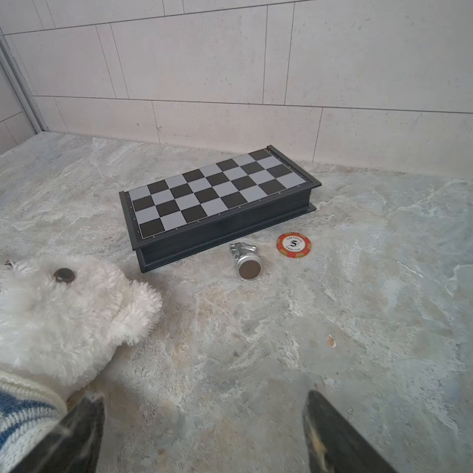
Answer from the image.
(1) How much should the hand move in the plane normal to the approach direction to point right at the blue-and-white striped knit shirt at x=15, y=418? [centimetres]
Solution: It's 10.6 centimetres left and 6.4 centimetres down.
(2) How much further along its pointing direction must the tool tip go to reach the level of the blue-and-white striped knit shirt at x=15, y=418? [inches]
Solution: Approximately 1.6 inches.
